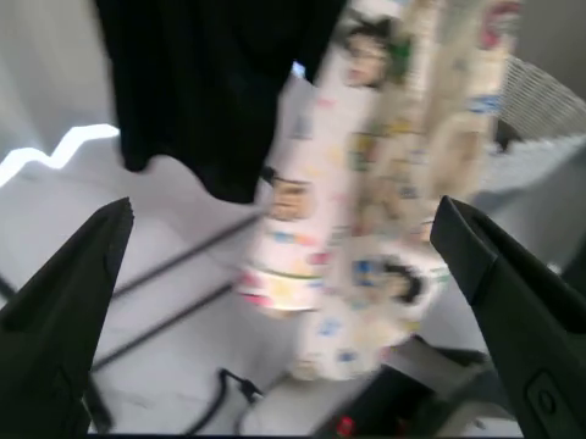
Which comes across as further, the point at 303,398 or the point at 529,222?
the point at 529,222

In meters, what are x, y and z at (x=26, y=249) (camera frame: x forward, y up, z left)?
(0.963, -0.079, 0.698)

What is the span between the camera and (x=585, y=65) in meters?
1.318

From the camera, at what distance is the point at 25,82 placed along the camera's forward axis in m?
0.776

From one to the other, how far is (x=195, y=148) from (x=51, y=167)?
612 mm

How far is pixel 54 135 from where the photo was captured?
0.913m

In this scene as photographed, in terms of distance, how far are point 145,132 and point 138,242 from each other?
1.504 feet

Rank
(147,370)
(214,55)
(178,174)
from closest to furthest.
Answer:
(214,55) → (147,370) → (178,174)

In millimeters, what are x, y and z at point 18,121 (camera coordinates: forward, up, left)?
(836, 224, 623)

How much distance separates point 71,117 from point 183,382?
675 mm

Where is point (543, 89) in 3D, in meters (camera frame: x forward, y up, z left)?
(0.928, 0.286, -0.546)

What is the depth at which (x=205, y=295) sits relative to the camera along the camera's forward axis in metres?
0.995

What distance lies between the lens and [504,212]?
1275mm

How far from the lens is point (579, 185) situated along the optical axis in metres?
1.397

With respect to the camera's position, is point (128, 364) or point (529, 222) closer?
point (128, 364)

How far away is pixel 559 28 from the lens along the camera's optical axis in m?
1.327

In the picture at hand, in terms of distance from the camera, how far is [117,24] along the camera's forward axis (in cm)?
52.0

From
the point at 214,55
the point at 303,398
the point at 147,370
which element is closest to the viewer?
the point at 214,55

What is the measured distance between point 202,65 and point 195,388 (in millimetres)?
679

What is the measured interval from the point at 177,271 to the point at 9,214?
0.481 metres

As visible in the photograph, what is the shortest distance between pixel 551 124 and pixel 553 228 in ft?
1.507

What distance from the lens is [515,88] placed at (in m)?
0.970

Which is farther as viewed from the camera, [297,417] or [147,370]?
[147,370]
